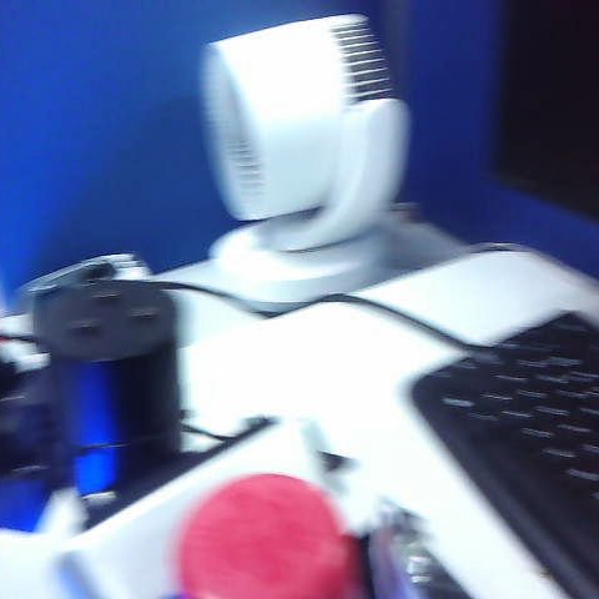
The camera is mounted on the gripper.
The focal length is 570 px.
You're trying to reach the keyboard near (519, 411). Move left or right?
Right.
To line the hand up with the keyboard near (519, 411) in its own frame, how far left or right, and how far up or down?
20.6 cm right, then 18.3 cm down.
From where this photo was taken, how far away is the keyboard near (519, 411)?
Approximately 38.2 cm.
